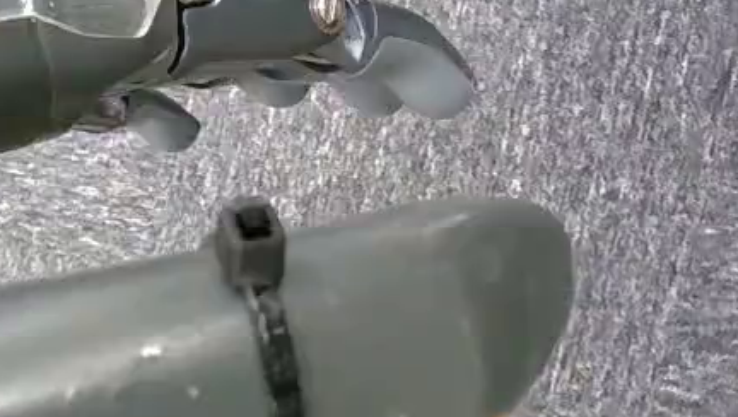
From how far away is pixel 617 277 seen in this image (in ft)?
1.870

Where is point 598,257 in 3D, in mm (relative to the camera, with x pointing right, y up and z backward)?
(169, -38, -577)

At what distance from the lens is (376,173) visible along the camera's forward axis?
0.645m

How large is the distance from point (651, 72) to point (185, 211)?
41.3 cm

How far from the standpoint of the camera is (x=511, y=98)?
0.617m

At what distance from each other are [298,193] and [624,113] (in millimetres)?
270

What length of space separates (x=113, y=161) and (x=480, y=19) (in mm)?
380

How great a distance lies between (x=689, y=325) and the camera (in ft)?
1.801

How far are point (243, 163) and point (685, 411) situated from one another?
41.5cm

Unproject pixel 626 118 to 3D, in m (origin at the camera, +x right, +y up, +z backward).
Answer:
(0.187, 0.064, -0.585)

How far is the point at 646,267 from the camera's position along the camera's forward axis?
1.853 feet

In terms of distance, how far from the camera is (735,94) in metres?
0.564

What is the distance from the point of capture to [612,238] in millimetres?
576

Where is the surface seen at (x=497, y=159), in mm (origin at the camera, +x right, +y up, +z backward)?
(100, 37, -613)

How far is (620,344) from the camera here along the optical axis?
0.562 metres

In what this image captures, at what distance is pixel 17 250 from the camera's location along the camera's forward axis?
30.58 inches

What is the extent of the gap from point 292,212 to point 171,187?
136mm

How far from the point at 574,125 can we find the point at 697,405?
22.2 centimetres
